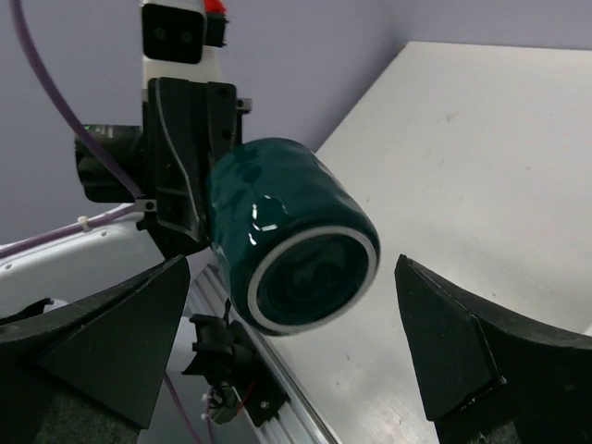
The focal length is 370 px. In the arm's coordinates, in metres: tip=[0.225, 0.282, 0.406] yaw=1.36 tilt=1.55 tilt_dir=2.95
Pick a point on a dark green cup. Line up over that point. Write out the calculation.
Dark green cup: at (297, 245)
Where the gripper would land: (502, 417)
Gap right in the image ≈ -0.005 m
Gap up in the image ≈ 0.017 m
Image right, in the arm's axes = (cos(yaw), sin(yaw)) = (cos(1.36), sin(1.36)) = (0.209, 0.978)
Image up, in the arm's axes = (-sin(yaw), cos(yaw)) = (-0.978, 0.209)
Move = gap right · image right + gap up · image up = -0.005 · (0.209, 0.978) + 0.017 · (-0.978, 0.209) = (-0.018, -0.001) m
New position = tip + move = (0.225, 0.282) + (-0.018, -0.001) = (0.207, 0.281) m
Length of the move = √((-0.018)² + (-0.001)²) = 0.018 m
Lined up already (within 0.02 m)? 0.018 < 0.02, so yes
